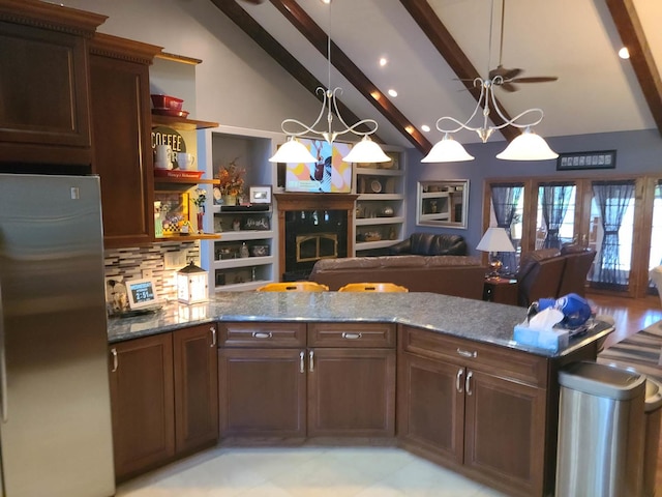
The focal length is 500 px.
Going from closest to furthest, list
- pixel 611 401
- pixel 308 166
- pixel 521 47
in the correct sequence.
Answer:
pixel 611 401 < pixel 521 47 < pixel 308 166

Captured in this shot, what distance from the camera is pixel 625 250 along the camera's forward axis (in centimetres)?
812

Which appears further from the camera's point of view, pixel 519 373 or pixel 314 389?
pixel 314 389

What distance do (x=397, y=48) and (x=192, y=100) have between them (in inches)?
188

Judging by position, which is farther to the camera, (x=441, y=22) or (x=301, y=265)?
(x=301, y=265)

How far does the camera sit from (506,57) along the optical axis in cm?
705

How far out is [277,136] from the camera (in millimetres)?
8359

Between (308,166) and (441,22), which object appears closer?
(441,22)

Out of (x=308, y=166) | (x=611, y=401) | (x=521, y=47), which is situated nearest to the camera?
(x=611, y=401)

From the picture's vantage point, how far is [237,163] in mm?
8383

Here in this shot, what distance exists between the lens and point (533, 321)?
2611 millimetres

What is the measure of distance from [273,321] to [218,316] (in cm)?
35

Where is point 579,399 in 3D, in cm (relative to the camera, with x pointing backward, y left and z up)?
(-243, -121, -73)

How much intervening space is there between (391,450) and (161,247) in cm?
208

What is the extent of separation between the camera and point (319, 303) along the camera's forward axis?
11.4 feet

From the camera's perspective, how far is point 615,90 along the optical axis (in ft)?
23.1

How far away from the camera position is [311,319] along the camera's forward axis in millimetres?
3094

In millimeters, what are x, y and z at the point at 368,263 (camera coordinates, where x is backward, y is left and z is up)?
(-5445, -411, -163)

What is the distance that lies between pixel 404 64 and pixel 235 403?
20.9 feet

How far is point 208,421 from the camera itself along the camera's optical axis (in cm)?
317

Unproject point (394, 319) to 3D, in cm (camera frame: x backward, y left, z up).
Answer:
(-308, -39, -44)

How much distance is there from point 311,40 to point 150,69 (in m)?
4.95

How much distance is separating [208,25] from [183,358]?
6390mm
